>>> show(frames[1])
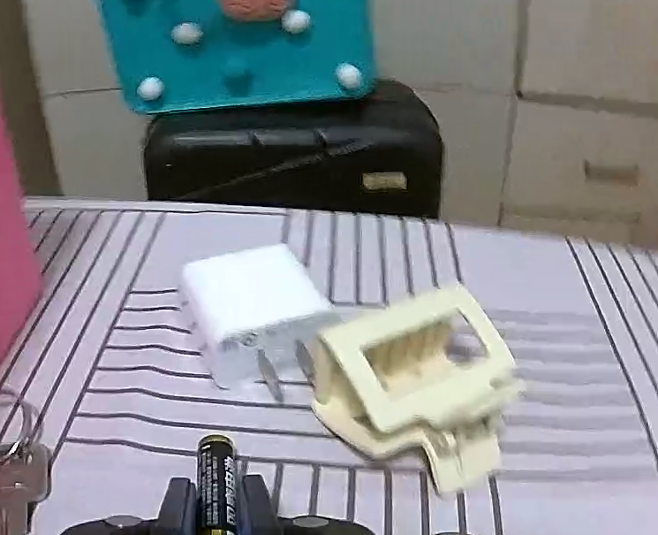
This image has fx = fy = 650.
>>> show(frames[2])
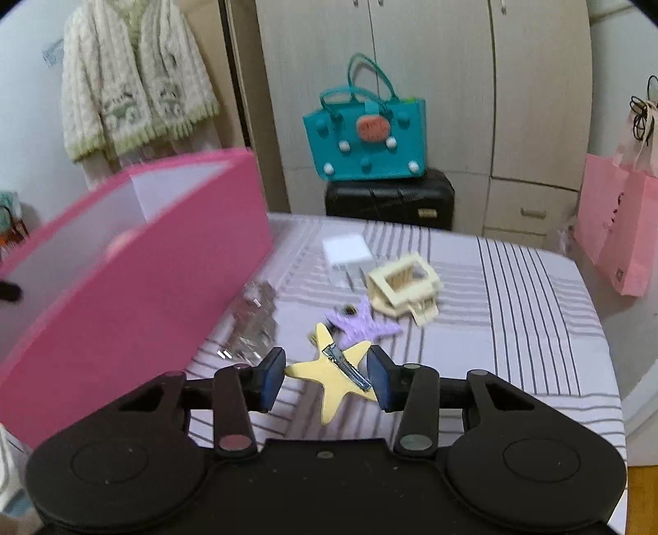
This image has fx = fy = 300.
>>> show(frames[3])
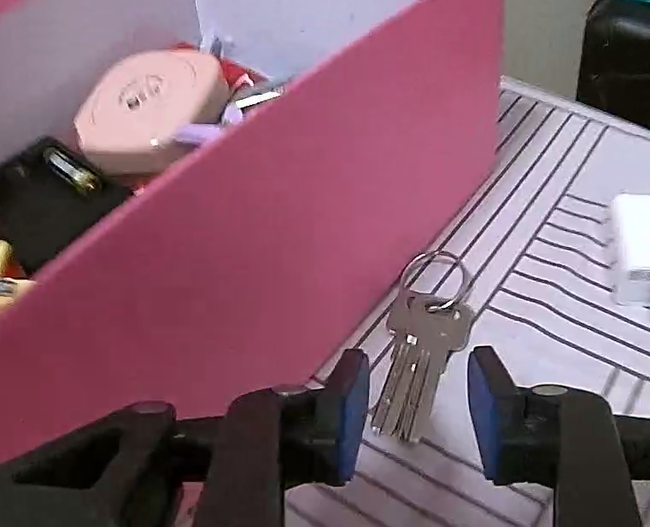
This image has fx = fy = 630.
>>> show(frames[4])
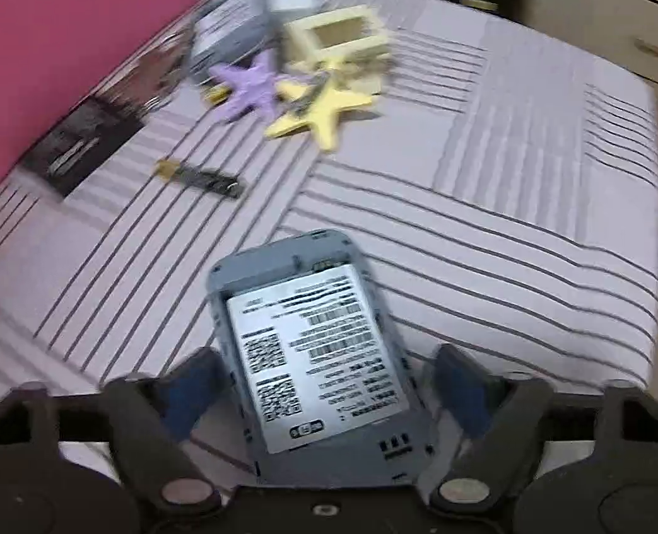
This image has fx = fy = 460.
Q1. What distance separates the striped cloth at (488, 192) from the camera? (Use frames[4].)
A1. Approximately 8.0 inches.

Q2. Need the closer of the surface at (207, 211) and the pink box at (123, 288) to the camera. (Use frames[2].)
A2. The pink box at (123, 288) is in front.

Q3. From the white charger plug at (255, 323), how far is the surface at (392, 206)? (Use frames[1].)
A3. approx 23.8 inches

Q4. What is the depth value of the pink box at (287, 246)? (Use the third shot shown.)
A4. 7.2 inches from the camera.

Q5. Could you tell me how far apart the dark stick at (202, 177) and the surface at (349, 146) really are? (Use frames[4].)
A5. Estimated: 2.8 inches.

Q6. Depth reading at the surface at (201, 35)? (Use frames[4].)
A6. I'd say 10.5 inches.

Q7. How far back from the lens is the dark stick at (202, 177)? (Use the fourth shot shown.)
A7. 8.2 inches, roughly.

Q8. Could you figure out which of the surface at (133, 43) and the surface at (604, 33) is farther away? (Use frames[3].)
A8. The surface at (604, 33) is more distant.

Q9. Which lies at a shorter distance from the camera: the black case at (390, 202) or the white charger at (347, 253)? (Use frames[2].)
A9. The white charger is closer to the camera.

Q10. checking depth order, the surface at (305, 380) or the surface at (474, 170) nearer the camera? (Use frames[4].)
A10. The surface at (305, 380), it seems.

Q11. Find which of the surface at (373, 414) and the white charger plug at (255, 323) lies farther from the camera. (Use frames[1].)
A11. The white charger plug at (255, 323), it's more distant.

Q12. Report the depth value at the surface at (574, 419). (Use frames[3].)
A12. Maybe 3.3 inches.

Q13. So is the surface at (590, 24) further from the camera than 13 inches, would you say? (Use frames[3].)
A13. Yes.

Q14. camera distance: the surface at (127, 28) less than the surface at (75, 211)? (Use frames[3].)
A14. No.

